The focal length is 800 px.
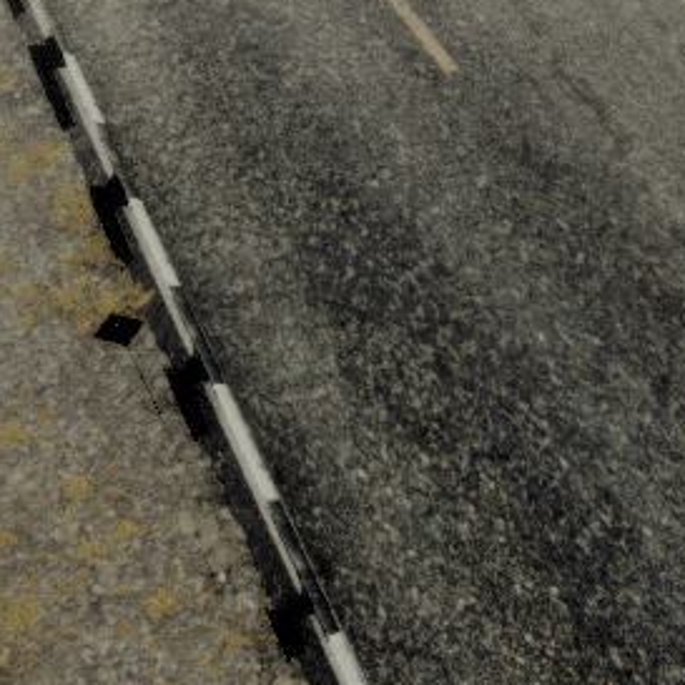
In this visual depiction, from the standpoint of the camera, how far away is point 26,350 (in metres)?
7.52

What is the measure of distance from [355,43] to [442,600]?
21.4ft

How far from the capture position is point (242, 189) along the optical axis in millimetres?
8322

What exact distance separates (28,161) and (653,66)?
6.69 metres

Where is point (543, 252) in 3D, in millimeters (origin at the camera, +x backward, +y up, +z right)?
(-7536, 836, 1919)

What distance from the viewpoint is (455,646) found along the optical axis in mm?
5338

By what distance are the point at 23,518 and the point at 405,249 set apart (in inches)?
151

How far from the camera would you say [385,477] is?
20.4ft

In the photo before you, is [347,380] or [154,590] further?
[347,380]

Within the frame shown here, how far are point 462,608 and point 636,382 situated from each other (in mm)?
2505

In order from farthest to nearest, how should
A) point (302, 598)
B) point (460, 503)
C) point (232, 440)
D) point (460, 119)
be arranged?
point (460, 119) > point (232, 440) > point (460, 503) > point (302, 598)

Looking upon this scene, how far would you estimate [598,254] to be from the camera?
24.5 feet

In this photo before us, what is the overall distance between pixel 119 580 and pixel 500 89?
6.32 metres

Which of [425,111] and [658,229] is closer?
[658,229]

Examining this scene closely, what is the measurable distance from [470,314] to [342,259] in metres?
1.31

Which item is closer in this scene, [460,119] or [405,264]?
[405,264]

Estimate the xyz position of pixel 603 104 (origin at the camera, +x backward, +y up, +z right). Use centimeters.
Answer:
(-889, 259, 291)

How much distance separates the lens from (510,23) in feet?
32.3

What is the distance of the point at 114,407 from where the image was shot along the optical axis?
7086 millimetres

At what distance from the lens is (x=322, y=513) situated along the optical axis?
612cm

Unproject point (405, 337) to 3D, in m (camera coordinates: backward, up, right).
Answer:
(-7.04, 0.02, 0.58)

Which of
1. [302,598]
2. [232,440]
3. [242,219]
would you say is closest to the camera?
[302,598]

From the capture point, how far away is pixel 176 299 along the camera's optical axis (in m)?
6.43
